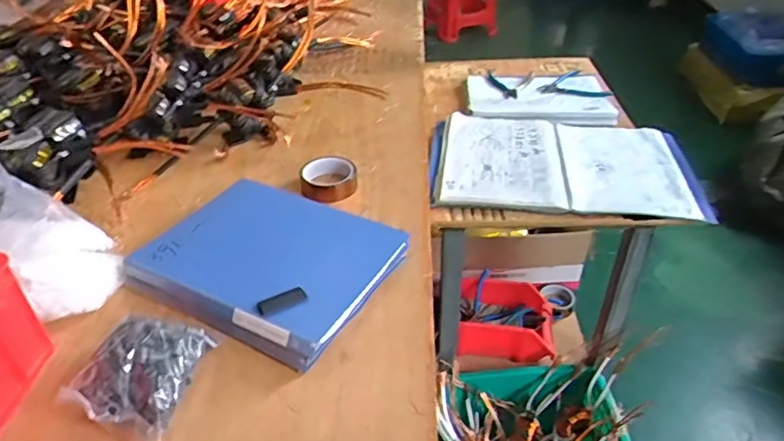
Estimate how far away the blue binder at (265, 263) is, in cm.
77.5
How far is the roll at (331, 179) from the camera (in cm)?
93.6
